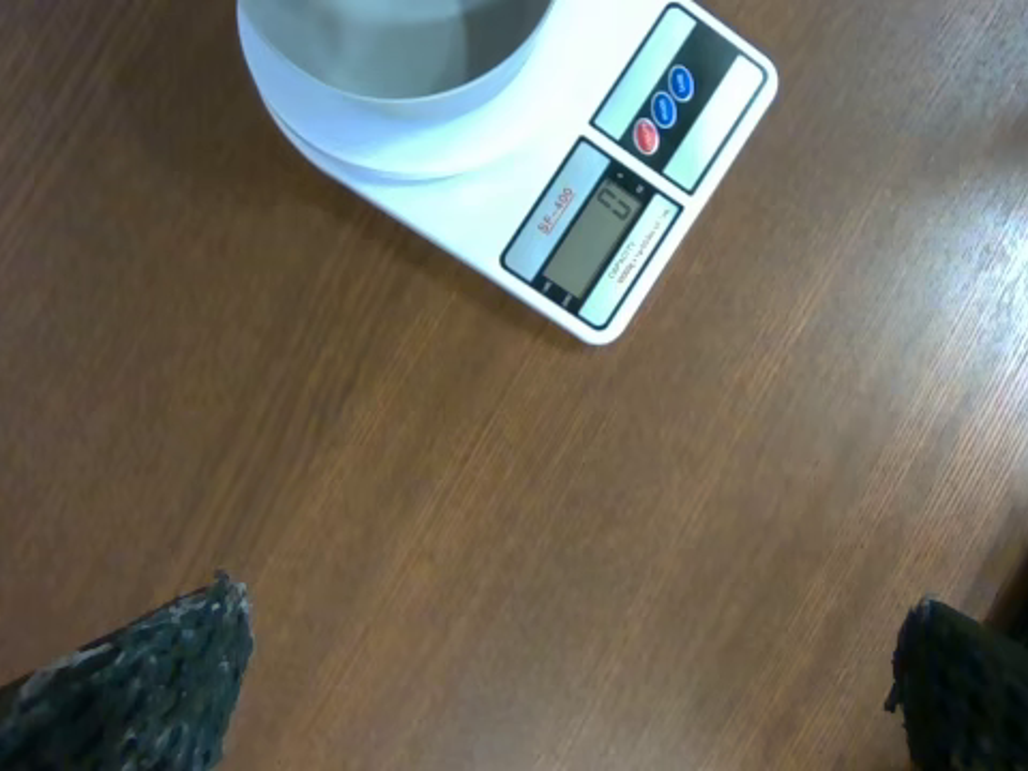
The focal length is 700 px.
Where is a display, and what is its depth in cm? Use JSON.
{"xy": [613, 206], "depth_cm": 30.8}
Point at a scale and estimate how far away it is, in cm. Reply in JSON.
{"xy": [555, 183], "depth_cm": 30.4}
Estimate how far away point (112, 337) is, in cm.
31.9
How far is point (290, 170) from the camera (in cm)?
32.4
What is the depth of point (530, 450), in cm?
32.1
